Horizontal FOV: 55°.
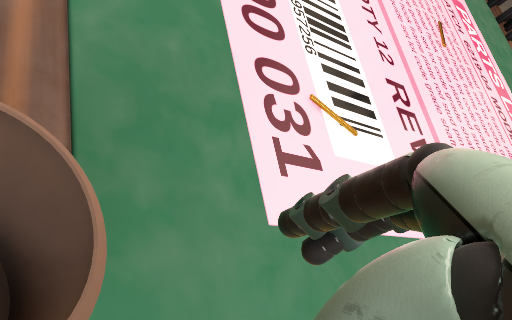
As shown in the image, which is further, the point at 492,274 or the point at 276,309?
the point at 276,309

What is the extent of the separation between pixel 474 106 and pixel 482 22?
43.9 cm

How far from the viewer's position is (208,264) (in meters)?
0.32

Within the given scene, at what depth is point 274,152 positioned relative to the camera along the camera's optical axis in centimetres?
42.1

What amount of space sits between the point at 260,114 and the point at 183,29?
0.10m

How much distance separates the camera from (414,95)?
679mm

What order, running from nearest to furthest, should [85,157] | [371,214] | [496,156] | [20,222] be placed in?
[496,156]
[371,214]
[20,222]
[85,157]

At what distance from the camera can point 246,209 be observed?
369 mm

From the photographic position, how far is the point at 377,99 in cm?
59.9

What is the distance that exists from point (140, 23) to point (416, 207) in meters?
0.34

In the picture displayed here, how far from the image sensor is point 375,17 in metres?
0.72

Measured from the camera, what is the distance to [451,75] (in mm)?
823

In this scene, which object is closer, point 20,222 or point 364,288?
point 364,288

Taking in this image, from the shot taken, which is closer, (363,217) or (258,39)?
(363,217)

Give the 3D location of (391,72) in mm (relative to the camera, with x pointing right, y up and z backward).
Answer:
(185, 119, -665)

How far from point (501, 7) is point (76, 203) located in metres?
1.64

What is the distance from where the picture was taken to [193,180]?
1.144 ft

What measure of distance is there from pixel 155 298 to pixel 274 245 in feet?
0.37

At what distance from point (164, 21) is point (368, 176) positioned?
0.32 metres

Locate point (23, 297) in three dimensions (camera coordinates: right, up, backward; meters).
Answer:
(-0.108, -0.064, -0.226)

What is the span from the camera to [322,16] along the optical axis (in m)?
0.61

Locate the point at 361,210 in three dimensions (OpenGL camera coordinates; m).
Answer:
(0.030, -0.014, -0.140)

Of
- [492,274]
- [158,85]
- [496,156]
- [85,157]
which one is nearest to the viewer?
[492,274]
